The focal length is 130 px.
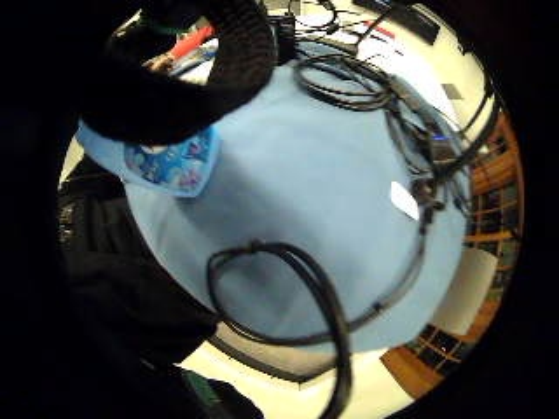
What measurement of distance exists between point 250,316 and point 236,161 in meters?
0.168

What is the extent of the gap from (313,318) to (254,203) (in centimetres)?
13.3

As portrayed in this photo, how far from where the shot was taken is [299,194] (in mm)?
126

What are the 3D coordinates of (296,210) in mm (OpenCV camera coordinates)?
(11, 9, 124)

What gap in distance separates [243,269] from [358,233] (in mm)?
118

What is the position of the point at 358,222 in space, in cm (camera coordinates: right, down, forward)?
(7.3, 2.1, 12.0)

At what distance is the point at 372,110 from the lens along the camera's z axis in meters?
0.138

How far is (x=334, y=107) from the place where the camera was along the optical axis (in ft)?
0.470

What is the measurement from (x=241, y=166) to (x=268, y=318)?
16.2 cm

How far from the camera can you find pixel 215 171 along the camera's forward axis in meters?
0.136

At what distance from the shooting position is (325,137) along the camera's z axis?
0.135 meters

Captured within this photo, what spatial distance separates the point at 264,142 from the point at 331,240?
0.395ft

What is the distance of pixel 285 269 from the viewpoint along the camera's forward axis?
4.61 inches

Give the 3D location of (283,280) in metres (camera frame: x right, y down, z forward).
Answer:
(0.000, 0.074, 0.115)

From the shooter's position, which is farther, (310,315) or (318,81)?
(318,81)

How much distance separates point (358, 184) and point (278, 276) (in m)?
0.120

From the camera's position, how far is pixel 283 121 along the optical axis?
142 millimetres

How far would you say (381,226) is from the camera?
0.119m

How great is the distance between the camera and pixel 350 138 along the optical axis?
13.4 centimetres
